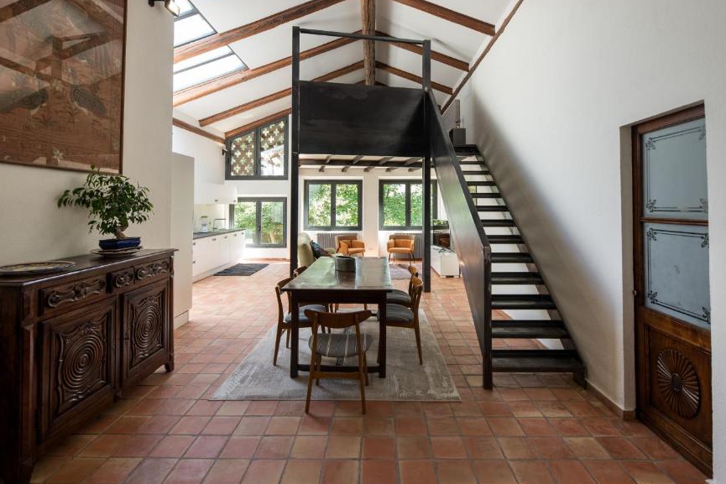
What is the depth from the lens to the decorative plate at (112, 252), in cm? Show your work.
Edges: (90, 252), (141, 250)
True size across the line of sight ≈ 37.0 cm
Apparent size = √((141 − 90)² + (252 − 250)²) = 51 px
Focal length ≈ 370 px
Depth = focal length × true size ÷ apparent size = 370 × 37.0 ÷ 51 = 268.4 cm
